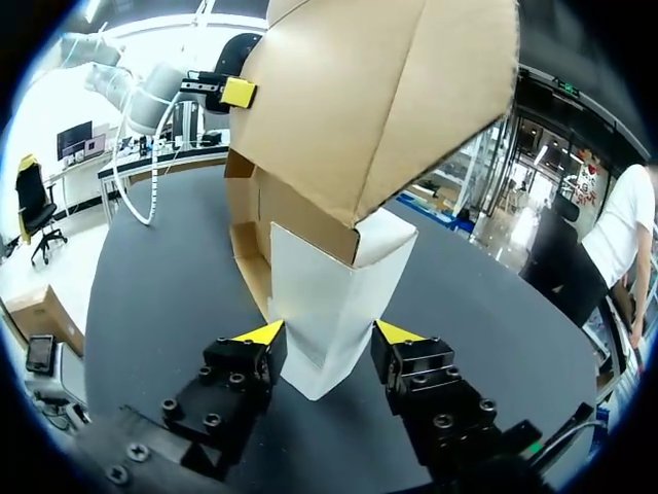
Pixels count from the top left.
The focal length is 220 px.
Distance of the surface at (401, 235) from camera < 5 cm? Write 1 for yes and 0 for no. 0
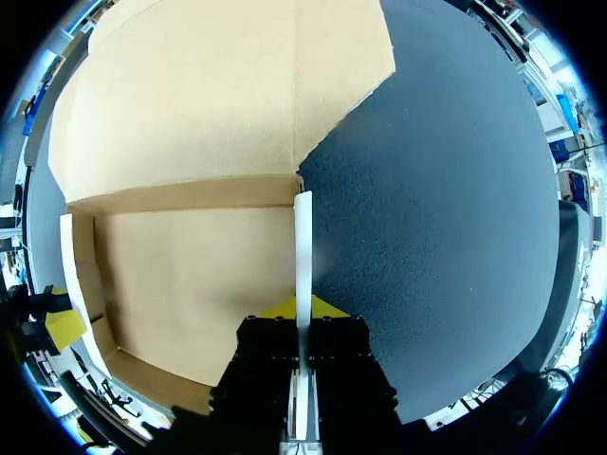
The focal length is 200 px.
Distance of the surface at (394, 337) from camera < 21 cm? Write 1 for yes and 0 for no. 1
